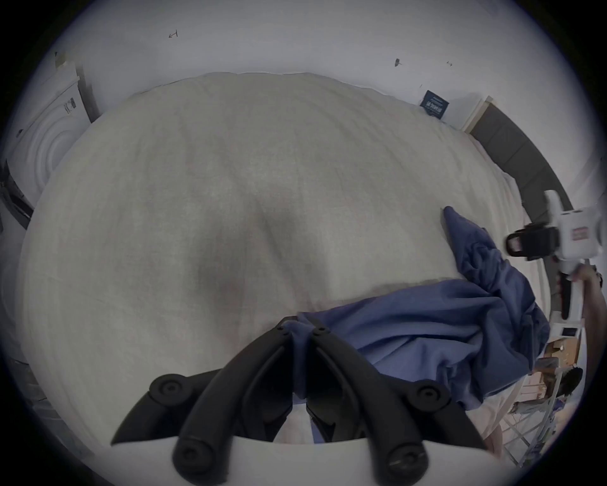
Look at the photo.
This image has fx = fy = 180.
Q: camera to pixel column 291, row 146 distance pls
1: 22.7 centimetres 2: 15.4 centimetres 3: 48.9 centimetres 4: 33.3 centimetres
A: 1
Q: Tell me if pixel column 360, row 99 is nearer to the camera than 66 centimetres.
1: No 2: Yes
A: 2
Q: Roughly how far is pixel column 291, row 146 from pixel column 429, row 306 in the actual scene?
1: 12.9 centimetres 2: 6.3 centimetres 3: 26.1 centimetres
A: 3
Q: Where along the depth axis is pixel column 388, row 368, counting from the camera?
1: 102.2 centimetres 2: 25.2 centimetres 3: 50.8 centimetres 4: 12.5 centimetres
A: 4
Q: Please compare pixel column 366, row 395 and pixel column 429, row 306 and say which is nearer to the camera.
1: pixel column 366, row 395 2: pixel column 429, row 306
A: 1
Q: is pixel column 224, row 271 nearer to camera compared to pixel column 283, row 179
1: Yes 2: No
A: 1
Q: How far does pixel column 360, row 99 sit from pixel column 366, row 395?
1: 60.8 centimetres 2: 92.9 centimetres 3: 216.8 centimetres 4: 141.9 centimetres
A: 1
